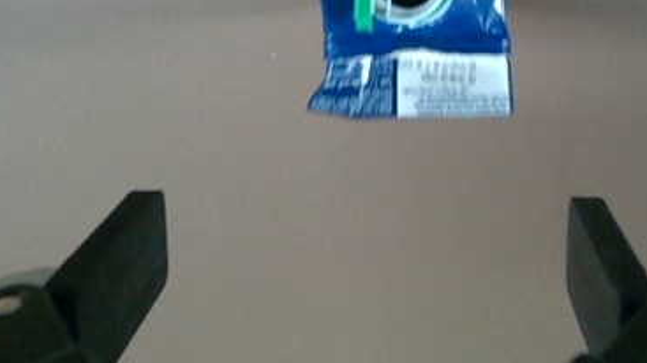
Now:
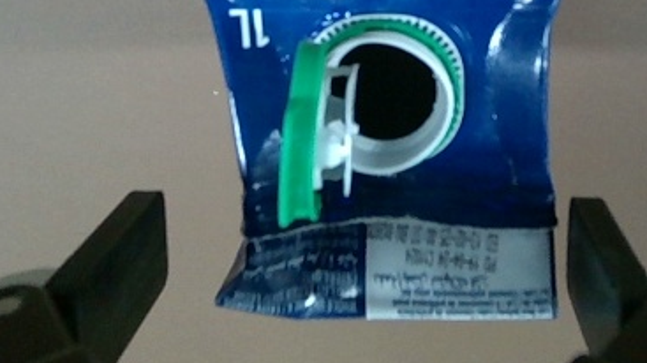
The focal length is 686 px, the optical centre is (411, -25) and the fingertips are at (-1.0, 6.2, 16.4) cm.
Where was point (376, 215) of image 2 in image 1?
[404, 49]
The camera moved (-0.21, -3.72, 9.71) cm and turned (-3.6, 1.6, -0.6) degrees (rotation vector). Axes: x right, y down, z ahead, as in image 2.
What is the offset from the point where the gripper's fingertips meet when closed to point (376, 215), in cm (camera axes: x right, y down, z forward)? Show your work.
Same point in image 1: (404, 49)
Lens distortion: small
Without the rotation = (404, 49) rotated by (3.6, -1.6, 0.6) degrees = (384, 5)
Disparity in y = 5 - 215 = -210 px
Pixels from centre = 5 - (-25) = 30 px
Depth = (focal length * move down - pixels from centre * move ahead) / disparity = (686 * (-3.72) - 30 * 9.71) / (-210) = (-2551.92 - 291.3) / (-210) = -2843.22 / (-210) = 13.5 cm
Right of the camera = (x - centre x) * depth / focal length = (376 - 411) * 13.5 / 686 = -0.7 cm
Down from the camera = (y - centre y) * depth / focal length = (215 - (-25)) * 13.5 / 686 = 4.7 cm
Offset = (right, down, depth) - fingertips = (-0.7, 4.7, 13.5) - (-1.0, 6.2, 16.4) = (0.3, -1.5, -2.9) cm
Between the fingers? maybe
